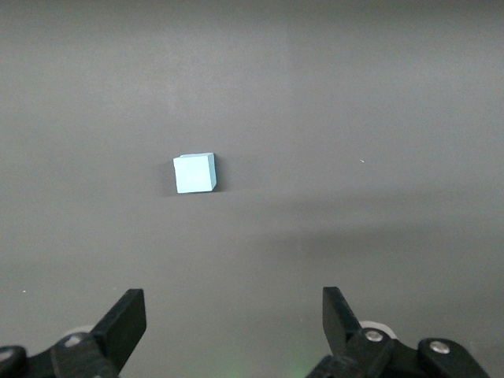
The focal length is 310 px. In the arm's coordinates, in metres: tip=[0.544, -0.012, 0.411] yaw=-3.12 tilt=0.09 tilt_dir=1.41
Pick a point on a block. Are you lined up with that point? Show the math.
Block: pixel (194, 168)
Spot straight below the gripper: (252, 186)
Offset right in the image ≈ -0.092 m
Offset up in the image ≈ 0.041 m
Image right, in the arm's axes = (cos(yaw), sin(yaw)) = (cos(-3.12), sin(-3.12)) = (-1.000, -0.022)
Image up, in the arm's axes = (-sin(yaw), cos(yaw)) = (0.022, -1.000)
Move = offset right × image right + offset up × image up = -0.092 × (-1.000, -0.022) + 0.041 × (0.022, -1.000) = (0.093, -0.039) m
New position = tip + move = (0.544, -0.012) + (0.093, -0.039) = (0.637, -0.051) m
Distance to move = √(0.093² + (-0.039)²) = 0.101 m
Lined up (within 0.02 m)? 0.101 ≥ 0.02, so no
